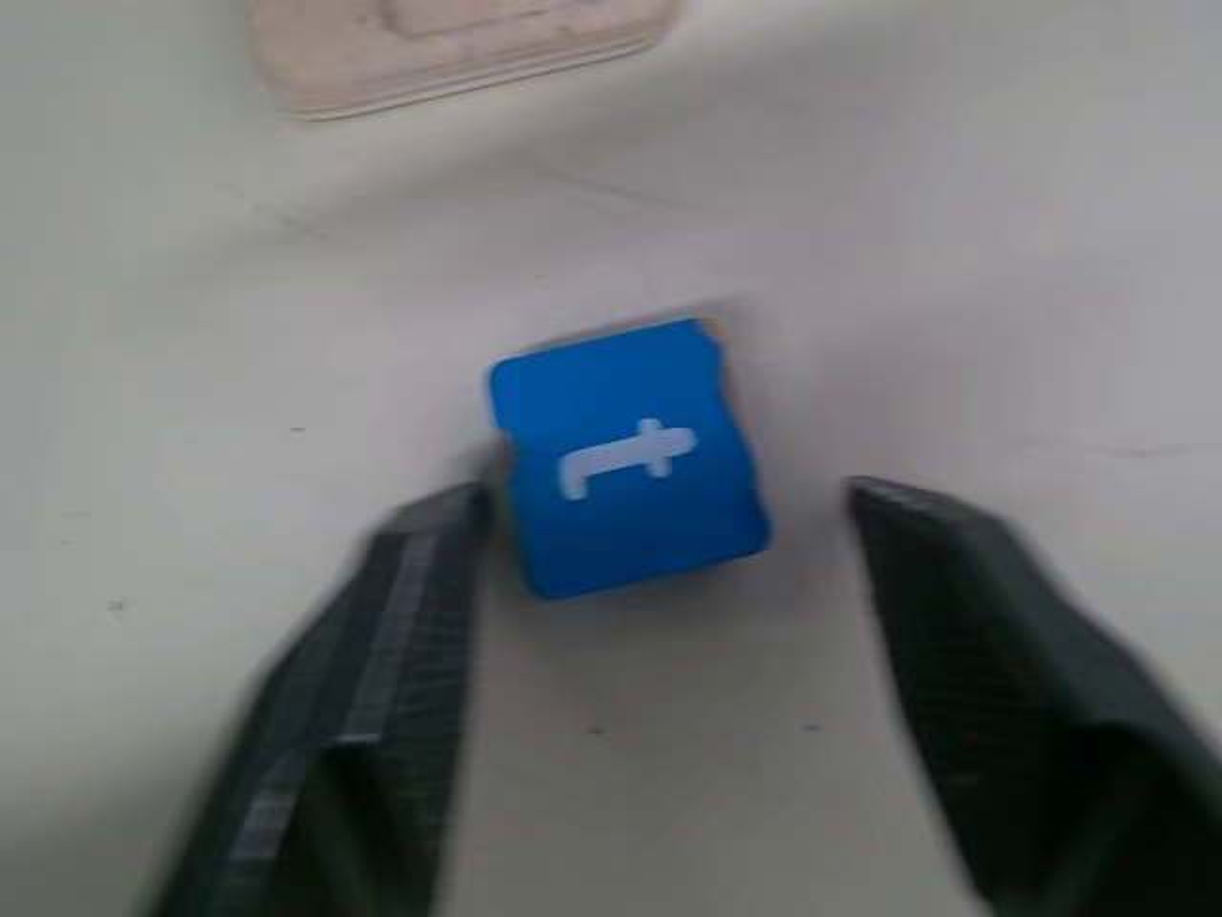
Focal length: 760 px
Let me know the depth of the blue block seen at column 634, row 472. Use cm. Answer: The z-distance from the camera to the blue block seen at column 634, row 472 is 9.9 centimetres.
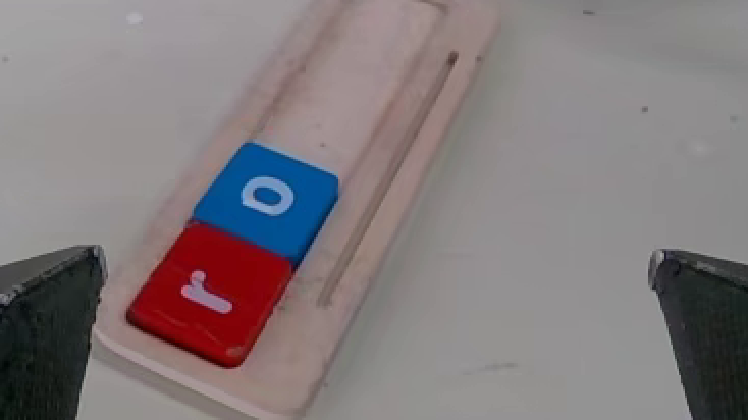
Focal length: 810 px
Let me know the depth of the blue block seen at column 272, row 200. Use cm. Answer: The z-distance from the camera to the blue block seen at column 272, row 200 is 21.2 centimetres.
